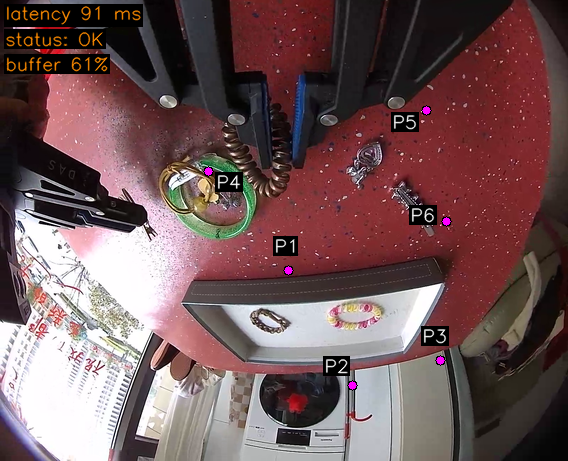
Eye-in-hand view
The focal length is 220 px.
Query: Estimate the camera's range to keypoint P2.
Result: 83.5 cm
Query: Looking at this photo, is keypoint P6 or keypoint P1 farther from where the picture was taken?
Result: keypoint P1
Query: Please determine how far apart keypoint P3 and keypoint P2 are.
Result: 47.5 cm
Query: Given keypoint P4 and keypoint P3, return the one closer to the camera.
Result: keypoint P4
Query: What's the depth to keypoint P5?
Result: 11.5 cm
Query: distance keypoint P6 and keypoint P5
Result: 10.8 cm
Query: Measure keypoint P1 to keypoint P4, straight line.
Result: 12.6 cm
